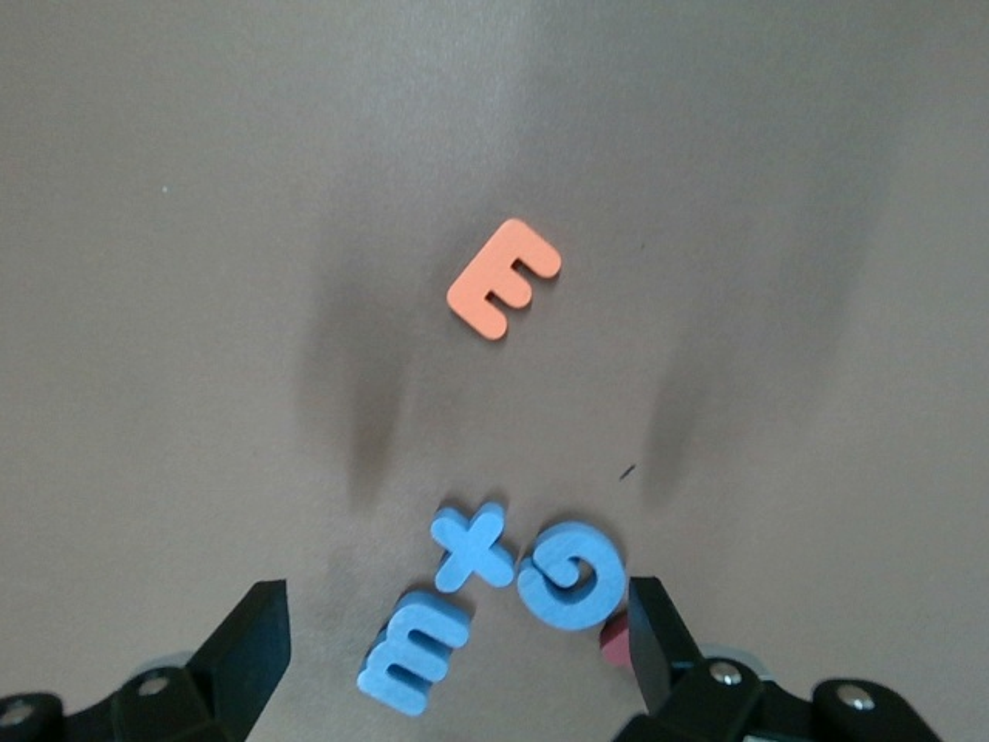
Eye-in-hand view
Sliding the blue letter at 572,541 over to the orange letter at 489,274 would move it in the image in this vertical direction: up.
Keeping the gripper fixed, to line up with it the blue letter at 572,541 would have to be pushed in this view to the left.
